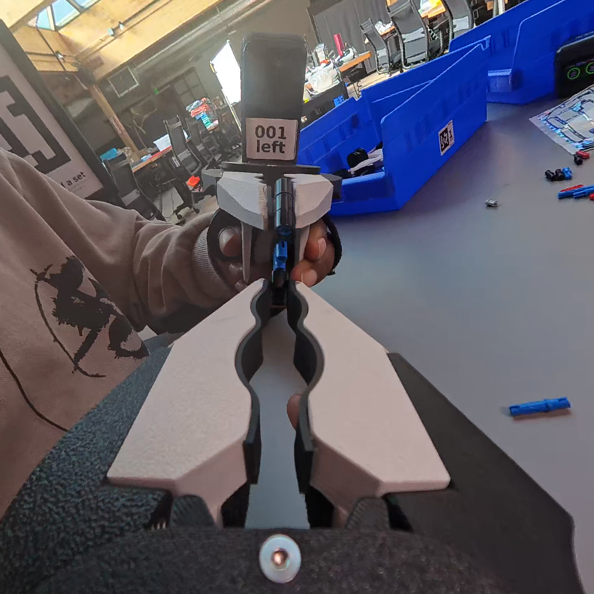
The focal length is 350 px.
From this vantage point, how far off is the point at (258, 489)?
Its depth is about 19.6 cm.

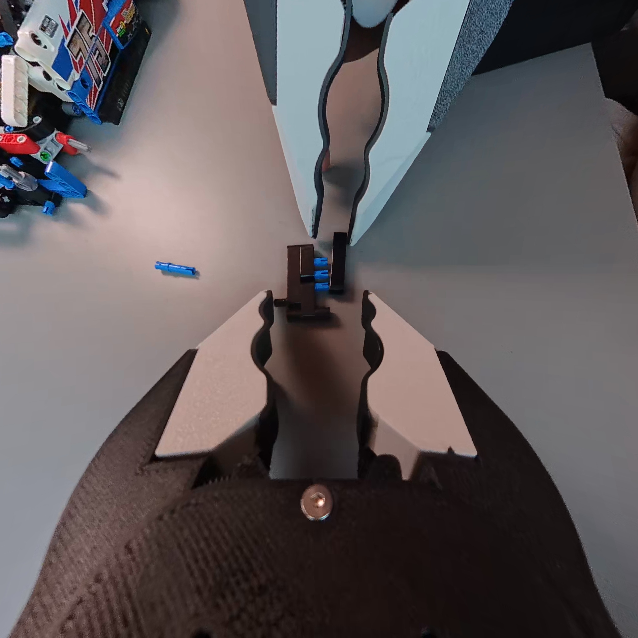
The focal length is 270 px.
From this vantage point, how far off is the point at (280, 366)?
Its depth is about 15.0 cm.

